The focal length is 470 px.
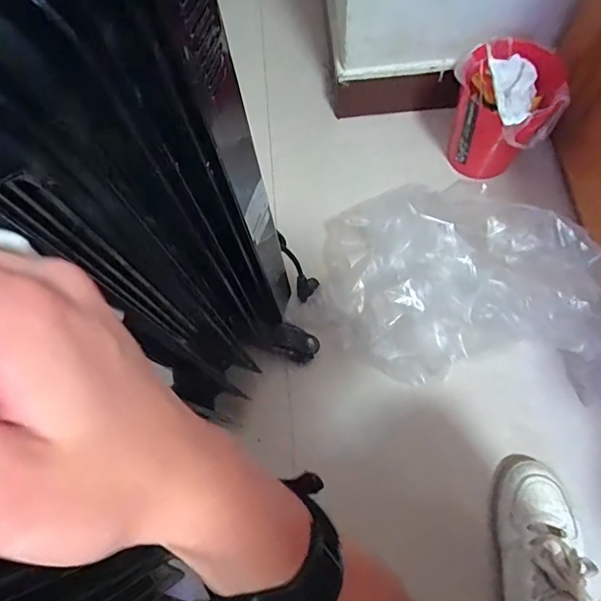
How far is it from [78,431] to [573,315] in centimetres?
64.6

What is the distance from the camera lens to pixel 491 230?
652mm

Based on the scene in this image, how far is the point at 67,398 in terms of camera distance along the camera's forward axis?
13.0 centimetres

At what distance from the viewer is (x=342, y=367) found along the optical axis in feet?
2.331

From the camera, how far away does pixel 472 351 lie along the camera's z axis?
670mm

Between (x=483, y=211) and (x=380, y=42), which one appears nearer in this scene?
(x=483, y=211)

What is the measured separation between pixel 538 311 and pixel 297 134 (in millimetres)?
532

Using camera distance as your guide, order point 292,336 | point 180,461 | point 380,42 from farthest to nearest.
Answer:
point 380,42, point 292,336, point 180,461

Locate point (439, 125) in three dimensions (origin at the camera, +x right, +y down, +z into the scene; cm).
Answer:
(24.9, -31.3, 84.1)

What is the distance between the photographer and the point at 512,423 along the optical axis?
68.6 centimetres

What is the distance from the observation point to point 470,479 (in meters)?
0.693

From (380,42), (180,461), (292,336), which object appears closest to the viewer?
(180,461)

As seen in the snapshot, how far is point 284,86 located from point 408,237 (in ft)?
1.381

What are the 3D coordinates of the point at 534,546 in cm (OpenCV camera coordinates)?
(28.0, 29.5, 56.4)

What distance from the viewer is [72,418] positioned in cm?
13.0

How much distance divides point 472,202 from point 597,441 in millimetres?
384

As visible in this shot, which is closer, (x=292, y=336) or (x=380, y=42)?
(x=292, y=336)

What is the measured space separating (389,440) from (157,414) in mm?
615

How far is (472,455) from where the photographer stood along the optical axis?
0.689m

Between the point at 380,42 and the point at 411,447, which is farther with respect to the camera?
the point at 380,42

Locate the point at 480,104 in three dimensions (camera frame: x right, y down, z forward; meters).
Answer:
(0.270, -0.293, 0.705)

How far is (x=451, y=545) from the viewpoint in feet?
2.323

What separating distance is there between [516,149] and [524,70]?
10.8 centimetres
